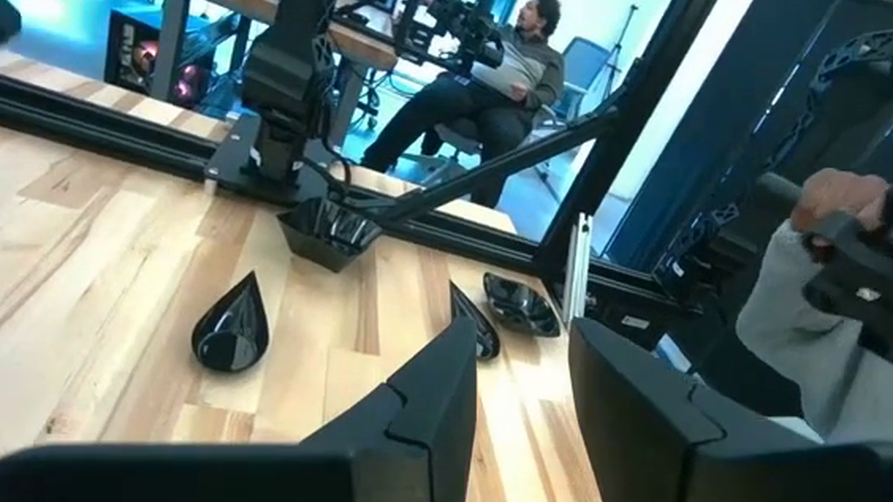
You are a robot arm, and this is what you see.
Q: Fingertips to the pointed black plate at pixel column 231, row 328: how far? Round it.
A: 32 centimeters.
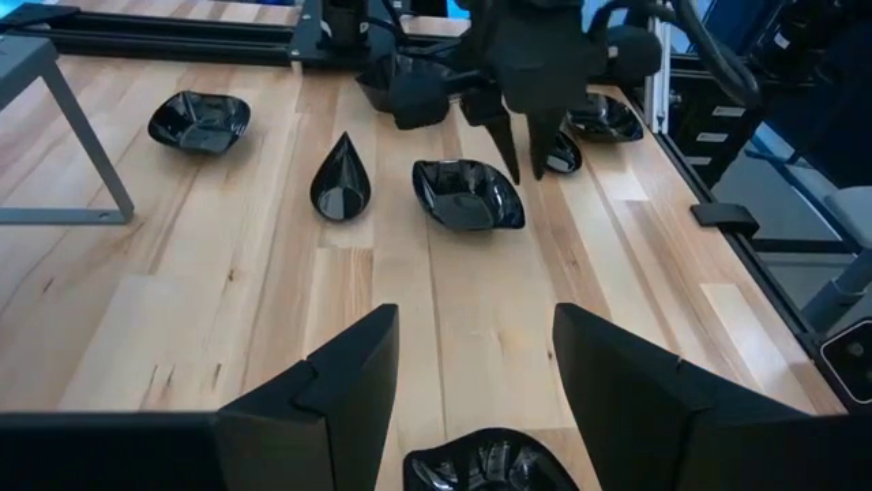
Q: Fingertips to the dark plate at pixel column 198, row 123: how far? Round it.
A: 40 centimeters.
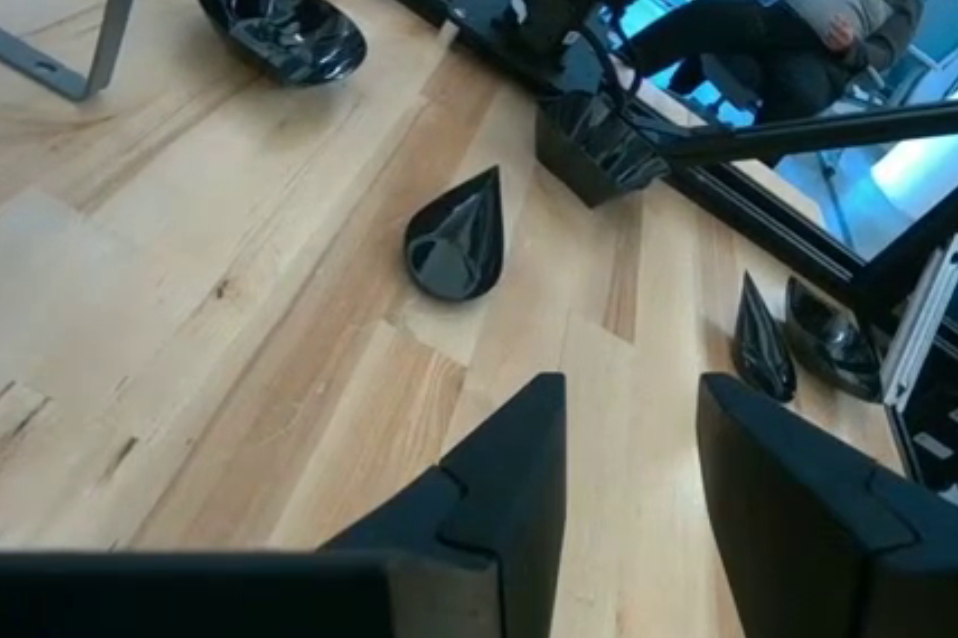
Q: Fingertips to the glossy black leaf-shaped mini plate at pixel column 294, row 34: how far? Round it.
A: 35 centimeters.
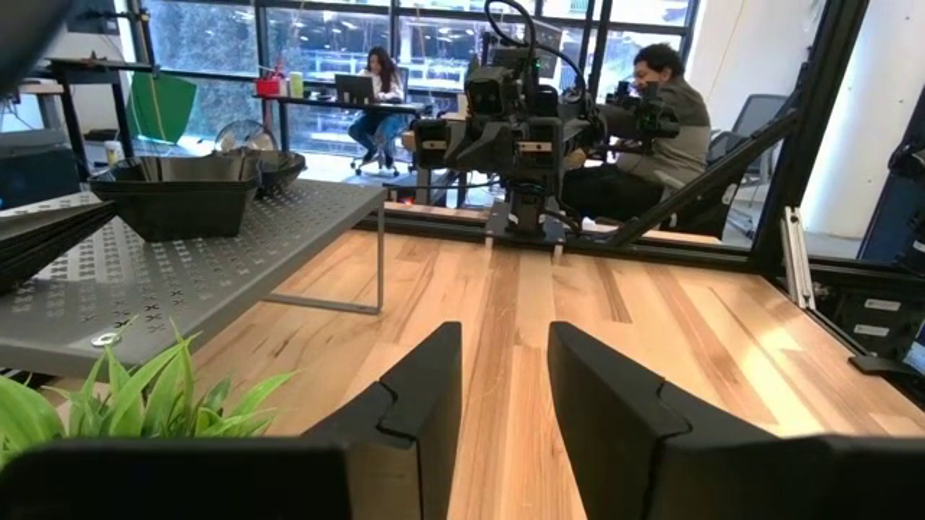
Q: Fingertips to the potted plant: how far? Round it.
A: 12 centimeters.
